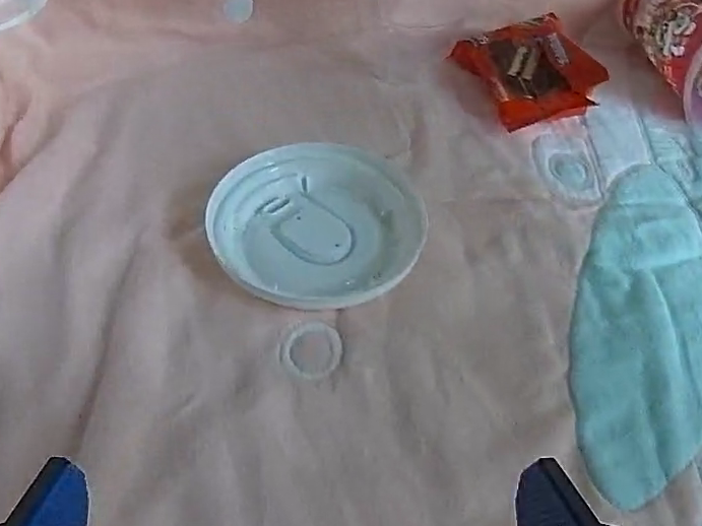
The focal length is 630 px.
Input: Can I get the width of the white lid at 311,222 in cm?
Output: Around 9.7 centimetres
